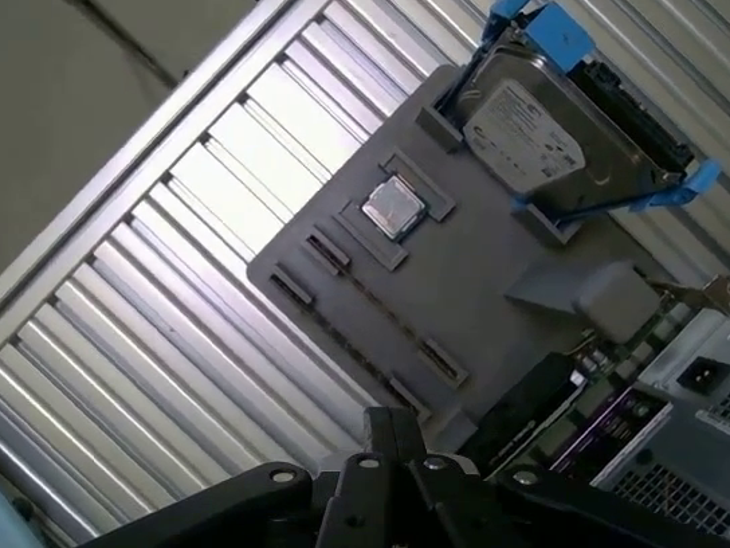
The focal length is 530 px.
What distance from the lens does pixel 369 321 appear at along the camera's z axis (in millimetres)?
372

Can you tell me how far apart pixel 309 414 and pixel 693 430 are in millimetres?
238

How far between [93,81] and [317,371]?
1085 millimetres

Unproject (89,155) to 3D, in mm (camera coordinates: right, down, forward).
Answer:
(-618, -266, 1159)

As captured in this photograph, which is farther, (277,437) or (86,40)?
(86,40)

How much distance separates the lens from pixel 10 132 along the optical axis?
115.3 cm

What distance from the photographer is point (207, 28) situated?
1164mm

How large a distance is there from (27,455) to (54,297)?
0.116 m

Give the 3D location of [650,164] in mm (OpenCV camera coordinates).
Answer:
(123, -47, 229)

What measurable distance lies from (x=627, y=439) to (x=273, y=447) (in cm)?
23.6

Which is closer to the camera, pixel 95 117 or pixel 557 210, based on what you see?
pixel 557 210

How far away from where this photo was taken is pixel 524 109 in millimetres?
265

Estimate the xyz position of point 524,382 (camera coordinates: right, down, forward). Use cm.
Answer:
(10.3, 7.0, 34.9)

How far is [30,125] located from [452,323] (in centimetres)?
118.4

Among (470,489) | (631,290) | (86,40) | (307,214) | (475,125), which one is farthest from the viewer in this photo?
(86,40)

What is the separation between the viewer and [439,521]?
92mm

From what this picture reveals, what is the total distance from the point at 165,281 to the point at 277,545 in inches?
11.96

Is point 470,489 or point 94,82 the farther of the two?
point 94,82

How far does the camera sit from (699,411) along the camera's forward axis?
310mm

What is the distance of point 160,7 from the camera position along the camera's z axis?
1.155 meters

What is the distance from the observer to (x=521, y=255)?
37.4cm

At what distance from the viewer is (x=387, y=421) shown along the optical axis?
0.485ft

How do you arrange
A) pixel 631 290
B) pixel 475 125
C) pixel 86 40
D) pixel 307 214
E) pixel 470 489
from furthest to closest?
1. pixel 86 40
2. pixel 307 214
3. pixel 475 125
4. pixel 631 290
5. pixel 470 489
